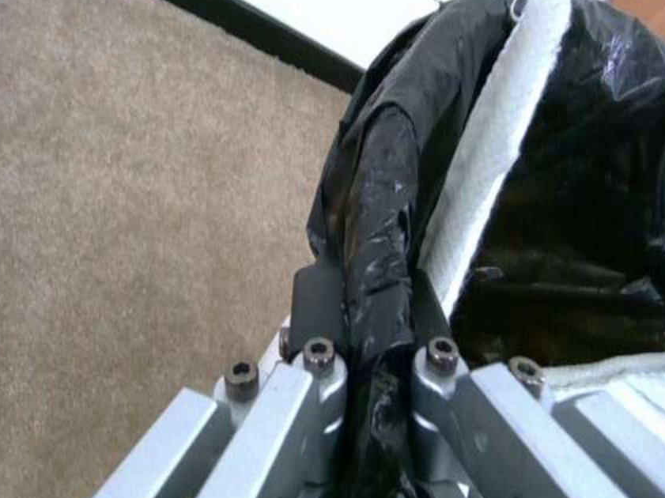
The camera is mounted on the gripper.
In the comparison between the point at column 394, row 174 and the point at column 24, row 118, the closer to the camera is the point at column 394, row 174.
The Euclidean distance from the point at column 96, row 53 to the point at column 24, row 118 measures 12.6 centimetres.
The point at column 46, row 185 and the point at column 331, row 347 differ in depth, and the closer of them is the point at column 331, row 347.
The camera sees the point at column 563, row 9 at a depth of 14.7 centimetres.
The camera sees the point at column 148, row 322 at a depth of 42.7 centimetres.
